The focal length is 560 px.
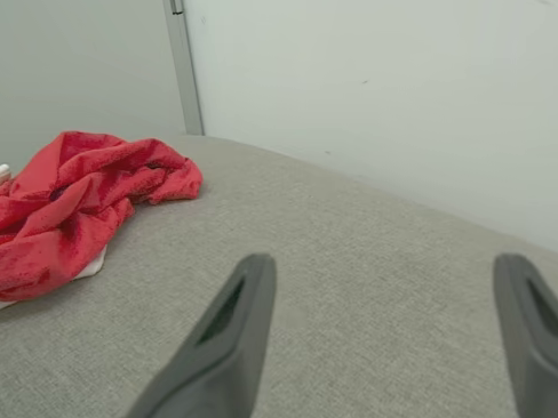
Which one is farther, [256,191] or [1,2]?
[1,2]

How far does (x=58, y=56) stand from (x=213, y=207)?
44.3 cm

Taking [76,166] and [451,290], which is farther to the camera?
[76,166]

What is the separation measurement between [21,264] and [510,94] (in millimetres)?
456

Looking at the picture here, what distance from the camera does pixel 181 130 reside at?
0.958 metres

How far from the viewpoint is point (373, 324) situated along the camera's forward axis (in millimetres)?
329

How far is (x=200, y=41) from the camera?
0.900m

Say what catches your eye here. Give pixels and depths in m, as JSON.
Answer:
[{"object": "garment", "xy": [2, 238], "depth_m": 0.371}]

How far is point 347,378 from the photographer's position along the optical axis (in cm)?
29.3

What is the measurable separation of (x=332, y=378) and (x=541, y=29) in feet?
1.321

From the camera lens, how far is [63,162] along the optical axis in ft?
1.490

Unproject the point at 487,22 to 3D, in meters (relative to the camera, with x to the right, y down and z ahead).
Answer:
(0.208, -0.189, 0.545)

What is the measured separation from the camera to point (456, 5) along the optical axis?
565 mm

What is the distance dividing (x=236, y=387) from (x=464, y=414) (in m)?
0.218

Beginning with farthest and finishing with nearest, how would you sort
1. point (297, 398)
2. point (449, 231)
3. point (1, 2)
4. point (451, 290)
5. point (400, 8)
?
point (1, 2) → point (400, 8) → point (449, 231) → point (451, 290) → point (297, 398)

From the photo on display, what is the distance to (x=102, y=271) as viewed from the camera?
405mm

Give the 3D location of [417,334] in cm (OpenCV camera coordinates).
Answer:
(8.1, 7.3, 31.9)

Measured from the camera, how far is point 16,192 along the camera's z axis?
40.4 centimetres
